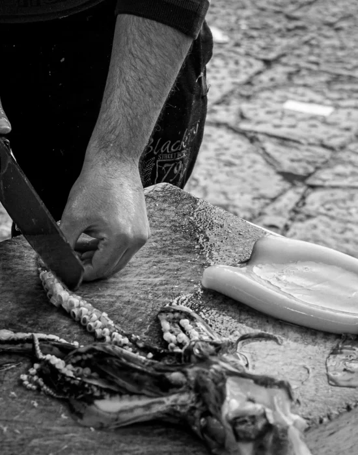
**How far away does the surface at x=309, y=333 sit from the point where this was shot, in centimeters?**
The surface at x=309, y=333 has a depth from the camera of 134.4 centimeters.

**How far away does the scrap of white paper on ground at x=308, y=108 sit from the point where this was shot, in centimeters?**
The scrap of white paper on ground at x=308, y=108 has a depth from the camera of 316.3 centimeters.

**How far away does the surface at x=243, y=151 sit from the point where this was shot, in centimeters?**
The surface at x=243, y=151 has a depth from the camera of 292.6 centimeters.

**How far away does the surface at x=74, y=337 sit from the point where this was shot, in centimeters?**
The surface at x=74, y=337 has a depth from the camera of 133.2 centimeters.

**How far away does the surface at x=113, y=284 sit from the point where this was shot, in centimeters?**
The surface at x=113, y=284 has a depth from the camera of 143.9 centimeters.

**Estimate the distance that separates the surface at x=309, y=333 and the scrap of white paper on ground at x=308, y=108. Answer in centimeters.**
The actual distance between the surface at x=309, y=333 and the scrap of white paper on ground at x=308, y=108 is close to 191.1 centimeters.

